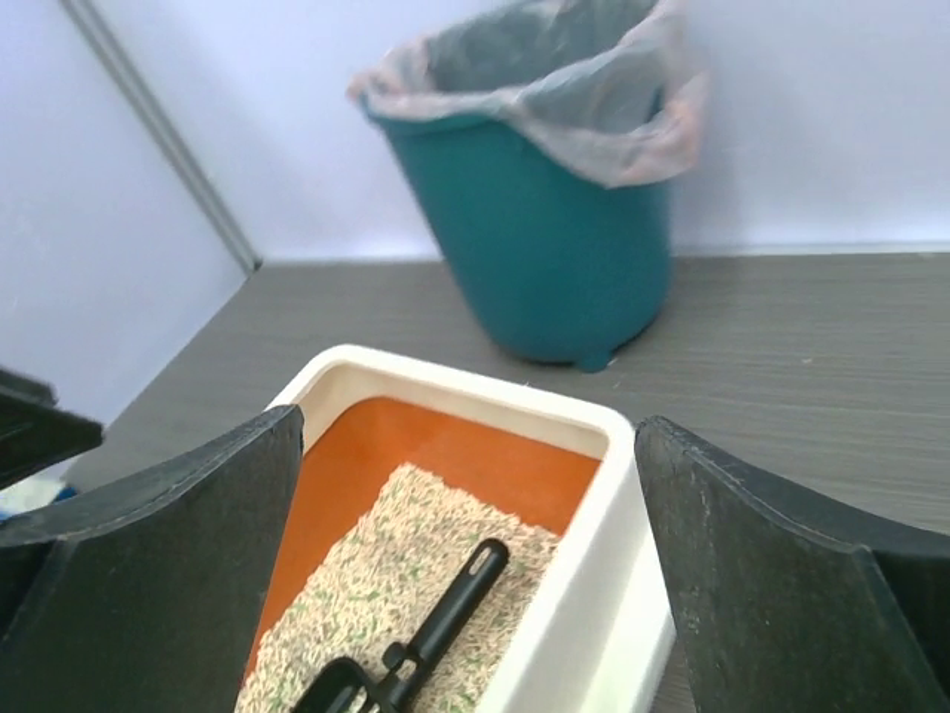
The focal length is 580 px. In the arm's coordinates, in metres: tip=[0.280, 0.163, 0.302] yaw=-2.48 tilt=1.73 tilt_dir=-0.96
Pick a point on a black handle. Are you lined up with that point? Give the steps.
Black handle: pixel (472, 583)
Where the gripper would land if lowered straight down: (591, 677)
Gap right in the picture ≈ -0.071 m
Gap up in the picture ≈ 0.080 m
Picture right, in the arm's axes = (cos(yaw), sin(yaw)) = (cos(-2.48), sin(-2.48)) = (-0.789, -0.614)
Picture up, in the arm's axes = (-sin(yaw), cos(yaw)) = (0.614, -0.789)
Move = gap right × picture right + gap up × picture up = -0.071 × (-0.789, -0.614) + 0.080 × (0.614, -0.789) = (0.105, -0.020) m
New position = tip + move = (0.280, 0.163) + (0.105, -0.020) = (0.385, 0.143) m
Length of the move = √(0.105² + (-0.020)²) = 0.107 m
Lined up (within 0.02 m)? 0.107 ≥ 0.02, so no
